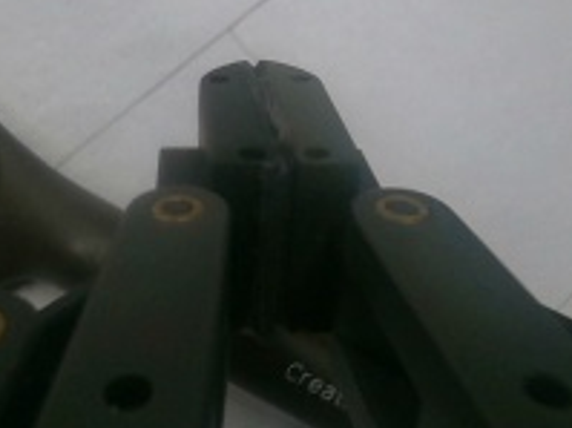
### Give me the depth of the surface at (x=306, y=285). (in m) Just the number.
0.091

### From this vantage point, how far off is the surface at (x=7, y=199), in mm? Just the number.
112

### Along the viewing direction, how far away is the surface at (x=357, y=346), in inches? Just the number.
3.3

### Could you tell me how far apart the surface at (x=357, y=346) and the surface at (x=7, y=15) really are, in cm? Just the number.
9.9

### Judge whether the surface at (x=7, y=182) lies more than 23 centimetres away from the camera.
no

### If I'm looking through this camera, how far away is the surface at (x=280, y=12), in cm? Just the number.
13.6

